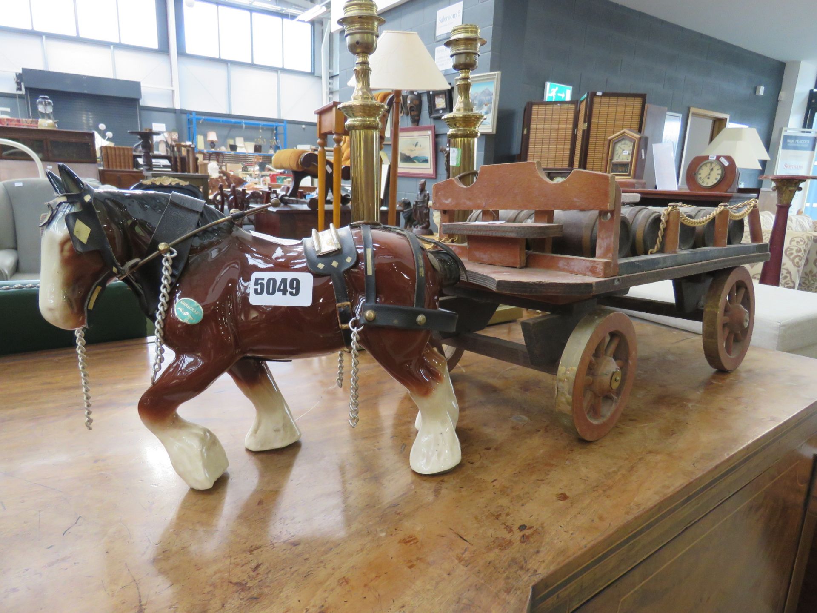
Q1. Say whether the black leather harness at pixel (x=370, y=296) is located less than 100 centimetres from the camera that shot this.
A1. yes

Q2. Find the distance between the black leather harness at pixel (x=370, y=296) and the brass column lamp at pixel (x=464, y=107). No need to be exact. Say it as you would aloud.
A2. thirty-eight centimetres

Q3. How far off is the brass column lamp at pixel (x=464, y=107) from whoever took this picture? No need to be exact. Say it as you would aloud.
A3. seventy-three centimetres

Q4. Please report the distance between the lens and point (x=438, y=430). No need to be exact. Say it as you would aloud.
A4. forty-eight centimetres

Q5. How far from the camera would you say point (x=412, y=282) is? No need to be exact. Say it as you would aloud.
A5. forty-five centimetres

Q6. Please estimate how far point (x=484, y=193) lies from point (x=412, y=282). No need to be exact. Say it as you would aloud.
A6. thirteen centimetres

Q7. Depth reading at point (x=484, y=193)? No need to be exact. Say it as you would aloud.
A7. fifty-three centimetres

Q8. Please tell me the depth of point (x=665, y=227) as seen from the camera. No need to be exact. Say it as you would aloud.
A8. fifty-six centimetres

